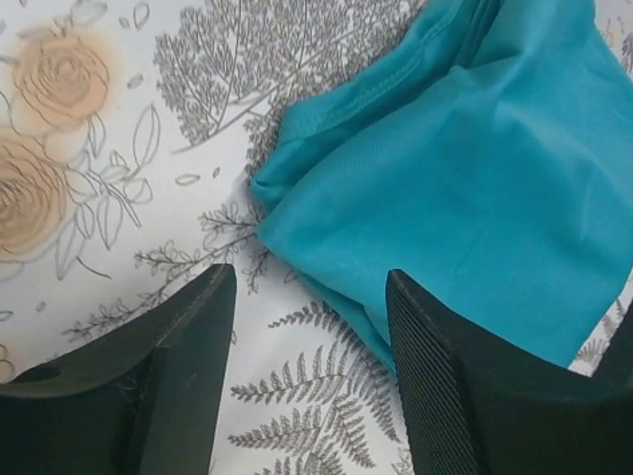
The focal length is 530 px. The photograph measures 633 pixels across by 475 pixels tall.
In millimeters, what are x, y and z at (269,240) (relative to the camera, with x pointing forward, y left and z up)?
(184, 16, -1)

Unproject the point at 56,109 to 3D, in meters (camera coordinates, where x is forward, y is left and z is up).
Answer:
(0.159, 0.080, 0.040)

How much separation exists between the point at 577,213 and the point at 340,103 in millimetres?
131

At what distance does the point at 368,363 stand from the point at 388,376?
1.6 cm

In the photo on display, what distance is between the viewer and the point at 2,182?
153 millimetres

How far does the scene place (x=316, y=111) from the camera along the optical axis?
0.657 feet

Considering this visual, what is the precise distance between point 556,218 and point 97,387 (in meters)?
0.230

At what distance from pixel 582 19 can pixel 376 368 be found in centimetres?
20.8

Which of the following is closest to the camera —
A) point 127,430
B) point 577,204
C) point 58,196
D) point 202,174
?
point 127,430

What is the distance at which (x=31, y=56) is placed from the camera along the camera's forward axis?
0.153 metres

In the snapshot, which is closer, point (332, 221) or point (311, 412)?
point (332, 221)

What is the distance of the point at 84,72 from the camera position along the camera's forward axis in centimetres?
16.2

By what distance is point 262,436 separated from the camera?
21.7cm

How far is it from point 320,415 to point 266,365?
39 mm

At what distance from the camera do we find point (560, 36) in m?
0.261

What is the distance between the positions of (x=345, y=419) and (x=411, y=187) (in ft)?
0.366

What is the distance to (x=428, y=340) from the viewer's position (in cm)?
9.4

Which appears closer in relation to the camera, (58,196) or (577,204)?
(58,196)

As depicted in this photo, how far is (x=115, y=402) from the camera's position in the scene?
6.4 centimetres

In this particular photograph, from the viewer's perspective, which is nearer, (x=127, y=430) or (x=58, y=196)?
(x=127, y=430)

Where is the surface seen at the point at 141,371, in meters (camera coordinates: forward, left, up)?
(0.077, 0.026, -0.019)

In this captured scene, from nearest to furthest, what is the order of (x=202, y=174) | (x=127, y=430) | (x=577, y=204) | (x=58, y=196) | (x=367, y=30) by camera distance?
(x=127, y=430)
(x=58, y=196)
(x=202, y=174)
(x=367, y=30)
(x=577, y=204)

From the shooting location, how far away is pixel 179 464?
95 mm
